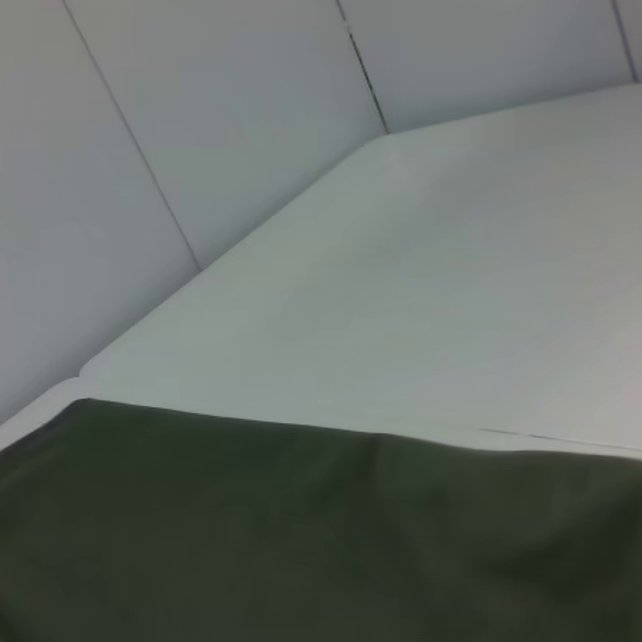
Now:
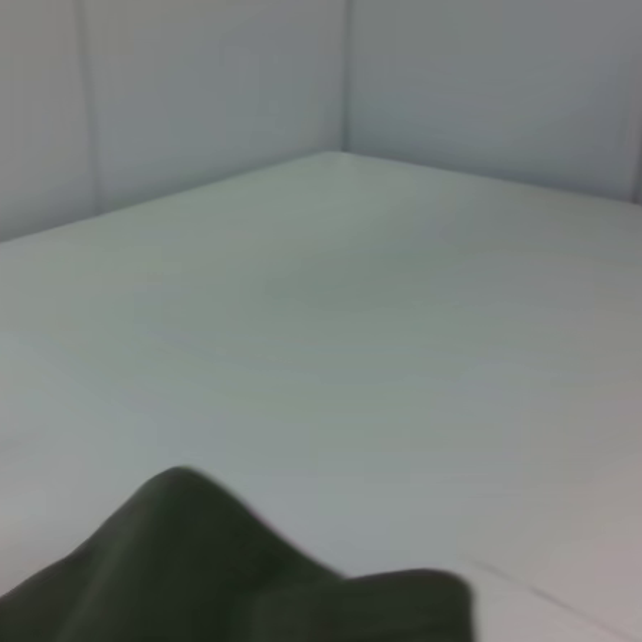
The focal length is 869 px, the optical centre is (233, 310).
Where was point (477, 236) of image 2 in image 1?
[498, 169]
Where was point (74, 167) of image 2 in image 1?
[167, 244]
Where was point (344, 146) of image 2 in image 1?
[384, 128]
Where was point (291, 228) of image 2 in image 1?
[347, 223]
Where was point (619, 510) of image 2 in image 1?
[600, 356]
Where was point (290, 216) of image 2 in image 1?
[345, 213]
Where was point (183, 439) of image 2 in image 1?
[288, 419]
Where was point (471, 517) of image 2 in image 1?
[491, 400]
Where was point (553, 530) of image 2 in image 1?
[550, 388]
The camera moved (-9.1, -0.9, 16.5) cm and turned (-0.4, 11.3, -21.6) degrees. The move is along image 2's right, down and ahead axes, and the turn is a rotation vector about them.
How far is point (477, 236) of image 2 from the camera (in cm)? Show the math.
In image 1: (498, 169)
Lens distortion: small
With the camera's turn undone = (498, 169) rotated by (0.4, -11.3, 21.6) degrees = (355, 241)
Parallax in x = 355 - 477 = -122 px
Pixels from centre = 355 - 233 = 122 px
Depth = (focal length * move right - pixels from centre * move ahead) / parallax = (869 * (-9.1) - 122 * 16.5) / (-122) = (-7907.9 - 2013) / (-122) = -9920.9 / (-122) = 81.3 cm
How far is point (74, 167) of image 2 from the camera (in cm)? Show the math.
In image 1: (167, 244)
Lens distortion: small
With the camera's turn undone = (167, 244) rotated by (0.4, -11.3, 21.6) degrees = (25, 183)
Parallax in x = 25 - 74 = -49 px
Pixels from centre = 25 - 233 = -208 px
Depth = (focal length * move right - pixels from centre * move ahead) / parallax = (869 * (-9.1) - (-208) * 16.5) / (-49) = (-7907.9 - (-3432)) / (-49) = -4475.9 / (-49) = 91.3 cm
